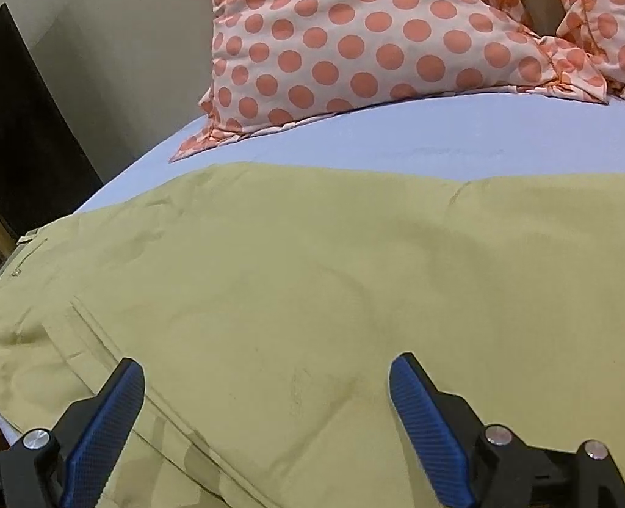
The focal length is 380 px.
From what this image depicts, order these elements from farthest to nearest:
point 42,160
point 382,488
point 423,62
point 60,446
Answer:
point 42,160 → point 423,62 → point 382,488 → point 60,446

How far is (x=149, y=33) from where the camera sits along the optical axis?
64.5 centimetres

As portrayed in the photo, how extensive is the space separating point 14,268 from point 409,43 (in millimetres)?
502

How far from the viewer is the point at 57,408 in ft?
0.519

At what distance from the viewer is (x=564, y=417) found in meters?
0.094

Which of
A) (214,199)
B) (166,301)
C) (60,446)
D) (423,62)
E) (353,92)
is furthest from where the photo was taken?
(353,92)

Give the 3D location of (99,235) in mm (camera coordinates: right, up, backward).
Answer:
(-198, 19, -313)

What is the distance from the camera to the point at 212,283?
8.04 inches

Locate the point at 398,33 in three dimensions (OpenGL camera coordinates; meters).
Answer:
(0.093, 0.222, -0.331)

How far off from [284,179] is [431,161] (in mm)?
105

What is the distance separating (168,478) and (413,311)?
118 millimetres

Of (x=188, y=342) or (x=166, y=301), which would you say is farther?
(x=166, y=301)

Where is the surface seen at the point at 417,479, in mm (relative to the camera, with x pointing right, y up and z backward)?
(35, -69, -99)

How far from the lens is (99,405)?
0.079 meters

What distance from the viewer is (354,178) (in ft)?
0.753

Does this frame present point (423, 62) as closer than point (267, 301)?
No

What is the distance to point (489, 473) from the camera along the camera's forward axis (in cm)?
6.4

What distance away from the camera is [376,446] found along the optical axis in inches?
4.40

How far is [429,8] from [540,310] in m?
0.339

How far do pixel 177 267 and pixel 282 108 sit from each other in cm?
25.7

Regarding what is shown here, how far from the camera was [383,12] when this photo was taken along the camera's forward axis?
0.336m

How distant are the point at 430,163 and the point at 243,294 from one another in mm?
158

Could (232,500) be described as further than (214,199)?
No
